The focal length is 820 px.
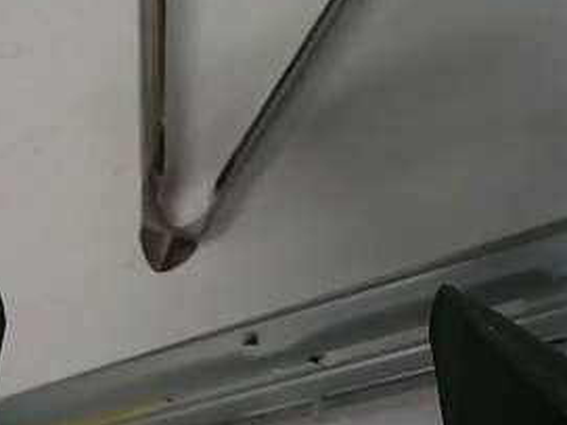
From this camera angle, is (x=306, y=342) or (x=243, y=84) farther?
(x=306, y=342)

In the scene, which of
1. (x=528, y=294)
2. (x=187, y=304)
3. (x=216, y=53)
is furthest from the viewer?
(x=187, y=304)

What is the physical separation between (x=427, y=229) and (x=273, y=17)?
82 millimetres

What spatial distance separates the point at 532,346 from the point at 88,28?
16.9 centimetres

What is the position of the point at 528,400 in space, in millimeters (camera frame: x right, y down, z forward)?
(31, 24, 103)

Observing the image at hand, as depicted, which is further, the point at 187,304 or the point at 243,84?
the point at 187,304

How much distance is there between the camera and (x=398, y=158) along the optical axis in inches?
9.69

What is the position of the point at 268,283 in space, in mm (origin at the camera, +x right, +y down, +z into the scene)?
(-5, 24, 278)

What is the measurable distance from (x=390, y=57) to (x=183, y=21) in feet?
0.20

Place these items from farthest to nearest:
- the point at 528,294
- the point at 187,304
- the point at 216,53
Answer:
the point at 187,304 → the point at 528,294 → the point at 216,53

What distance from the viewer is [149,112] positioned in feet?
0.82

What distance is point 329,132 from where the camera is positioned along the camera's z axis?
245 mm

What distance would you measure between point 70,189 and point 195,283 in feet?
0.17

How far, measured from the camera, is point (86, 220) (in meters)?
0.28

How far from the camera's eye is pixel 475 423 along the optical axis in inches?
5.01

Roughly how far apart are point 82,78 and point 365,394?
0.15 meters

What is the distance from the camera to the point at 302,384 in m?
0.30

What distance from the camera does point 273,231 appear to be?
26.7cm

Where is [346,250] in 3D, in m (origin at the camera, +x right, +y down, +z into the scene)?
(0.020, 0.012, 0.266)

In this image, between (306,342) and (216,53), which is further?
(306,342)

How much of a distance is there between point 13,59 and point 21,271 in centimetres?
8.2

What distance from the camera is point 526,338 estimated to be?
12.0 centimetres

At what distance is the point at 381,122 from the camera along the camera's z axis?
24.1cm
